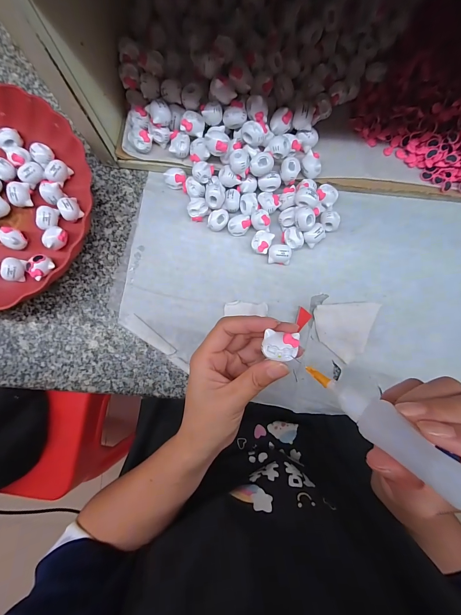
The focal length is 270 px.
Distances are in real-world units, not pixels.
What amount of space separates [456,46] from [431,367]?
1.201 feet

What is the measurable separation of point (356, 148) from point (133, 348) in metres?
0.347

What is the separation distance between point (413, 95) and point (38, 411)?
0.766 metres

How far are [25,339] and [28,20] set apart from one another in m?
0.274

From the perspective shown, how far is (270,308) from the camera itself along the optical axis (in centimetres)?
30.4

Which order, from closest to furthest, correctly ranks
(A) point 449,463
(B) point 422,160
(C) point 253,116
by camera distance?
(A) point 449,463
(C) point 253,116
(B) point 422,160

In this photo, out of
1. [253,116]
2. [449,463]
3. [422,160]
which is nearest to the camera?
[449,463]

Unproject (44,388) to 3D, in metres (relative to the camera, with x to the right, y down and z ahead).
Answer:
(-0.205, 0.089, 0.298)

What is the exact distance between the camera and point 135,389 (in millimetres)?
298

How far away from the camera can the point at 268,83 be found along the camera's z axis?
0.915 feet

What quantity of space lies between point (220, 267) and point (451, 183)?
0.917ft

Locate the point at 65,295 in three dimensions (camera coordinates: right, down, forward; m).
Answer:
(-0.188, -0.013, 0.308)

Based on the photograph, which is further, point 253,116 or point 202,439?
point 253,116

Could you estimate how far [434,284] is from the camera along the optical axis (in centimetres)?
31.6

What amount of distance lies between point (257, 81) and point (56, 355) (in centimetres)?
36.4

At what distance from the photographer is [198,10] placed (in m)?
0.312

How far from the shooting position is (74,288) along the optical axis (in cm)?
30.9

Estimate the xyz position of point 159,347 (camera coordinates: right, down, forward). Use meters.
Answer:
(-0.079, 0.045, 0.301)

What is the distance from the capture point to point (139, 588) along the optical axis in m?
0.187

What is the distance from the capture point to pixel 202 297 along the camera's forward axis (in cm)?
30.6

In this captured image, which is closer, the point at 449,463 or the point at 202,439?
the point at 449,463

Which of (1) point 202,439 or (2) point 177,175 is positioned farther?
(2) point 177,175

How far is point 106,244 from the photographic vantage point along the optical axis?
1.033ft
